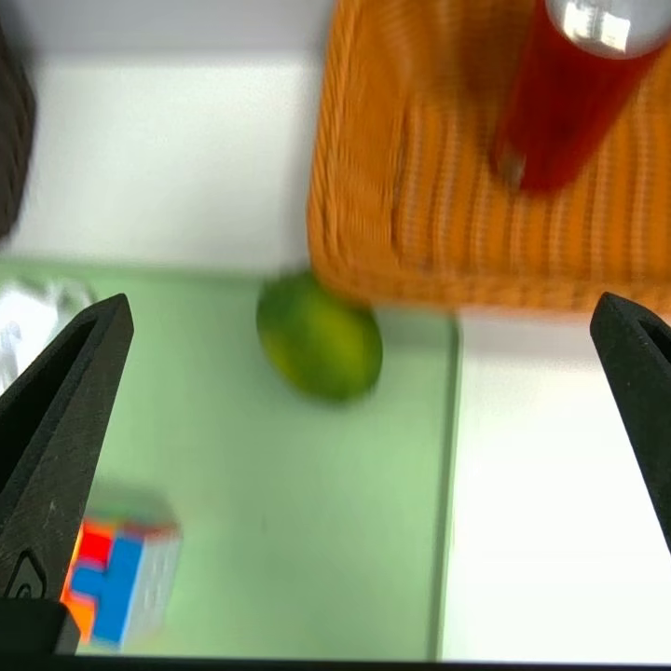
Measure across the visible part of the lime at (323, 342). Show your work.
Actual size: about 7.9 cm
Endpoints: (258, 300), (379, 378)
Apparent size = sqrt((379 - 258)^2 + (378 - 300)^2) = 144 px
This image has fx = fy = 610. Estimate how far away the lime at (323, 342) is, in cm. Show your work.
Distance = focal length * actual size / apparent size = 610 * 7.9 / 144 = 33.5 cm
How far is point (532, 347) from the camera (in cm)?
36.4
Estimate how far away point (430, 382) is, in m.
0.368
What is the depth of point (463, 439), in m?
0.359
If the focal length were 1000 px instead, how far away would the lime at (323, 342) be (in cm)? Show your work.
Distance = focal length * actual size / apparent size = 1000 * 7.9 / 144 = 54.9 cm
